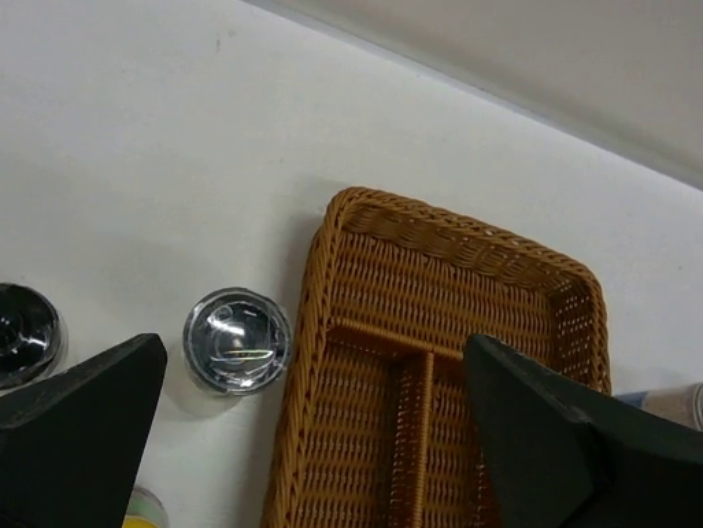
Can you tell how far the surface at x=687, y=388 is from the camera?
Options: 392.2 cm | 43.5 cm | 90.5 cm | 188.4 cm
43.5 cm
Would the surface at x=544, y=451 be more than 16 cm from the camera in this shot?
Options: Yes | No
No
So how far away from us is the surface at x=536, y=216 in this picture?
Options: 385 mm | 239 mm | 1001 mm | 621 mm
621 mm
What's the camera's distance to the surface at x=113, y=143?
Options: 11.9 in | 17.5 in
17.5 in
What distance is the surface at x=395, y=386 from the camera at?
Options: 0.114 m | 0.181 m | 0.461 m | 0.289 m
0.461 m
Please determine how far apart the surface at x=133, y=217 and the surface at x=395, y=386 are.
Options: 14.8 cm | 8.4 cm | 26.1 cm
26.1 cm
